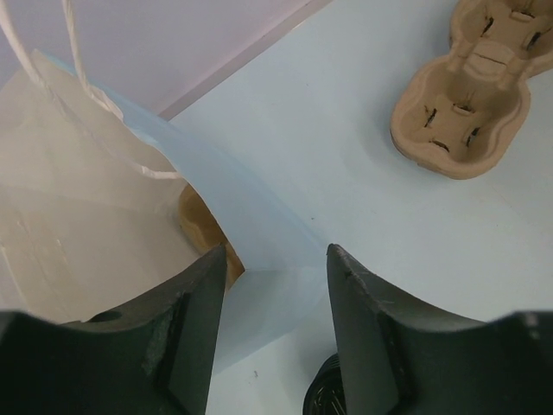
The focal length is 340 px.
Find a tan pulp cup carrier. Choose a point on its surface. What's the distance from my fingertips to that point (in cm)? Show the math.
Where the fingertips would meet: pixel (275, 250), depth ≈ 14.9 cm
Tan pulp cup carrier: pixel (461, 110), depth ≈ 34.3 cm
Ahead = object depth − fingertip depth = 34.3 − 14.9 = 19.4 cm
Right of the fingertips ≈ 18.9 cm
Down from the fingertips ≈ -12.0 cm
Total distance = √(ahead² + right² + down²) = √(19.4² + 18.9² + (-12.0)²) = 29.6 cm
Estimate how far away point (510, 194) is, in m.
0.339
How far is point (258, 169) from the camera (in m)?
0.445
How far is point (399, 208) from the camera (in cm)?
37.5
